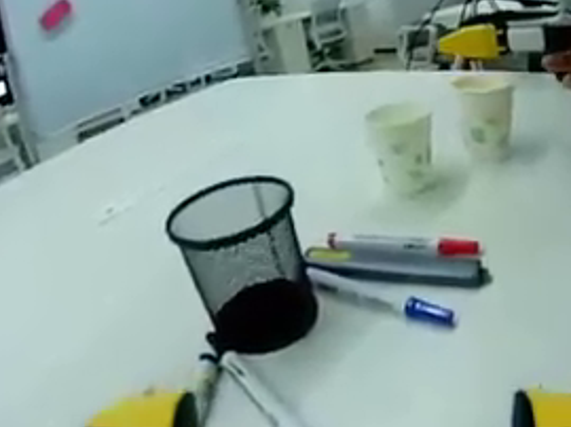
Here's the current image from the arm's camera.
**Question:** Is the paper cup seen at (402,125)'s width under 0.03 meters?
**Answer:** nope

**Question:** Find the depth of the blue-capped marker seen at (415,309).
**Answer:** 0.292 meters, roughly.

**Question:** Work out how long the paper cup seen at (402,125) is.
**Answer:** Around 0.097 meters long.

